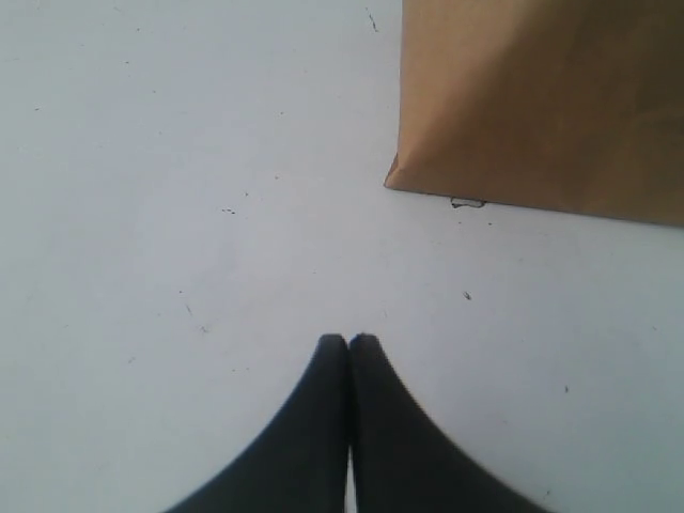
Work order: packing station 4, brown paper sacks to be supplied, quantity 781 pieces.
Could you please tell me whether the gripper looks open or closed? It looks closed.
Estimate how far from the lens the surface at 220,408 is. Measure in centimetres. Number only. 23.4
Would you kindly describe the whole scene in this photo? A plain brown, papery item, possibly a bag or envelope, lies on a white surface with scattered dark scuffs and marks. It extends out of view at the top right. The dark tips of a gripper reach in from the bottom of the photo.
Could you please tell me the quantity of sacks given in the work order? 781 pieces.
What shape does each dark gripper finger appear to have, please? Tapered, narrowing towards the tip.
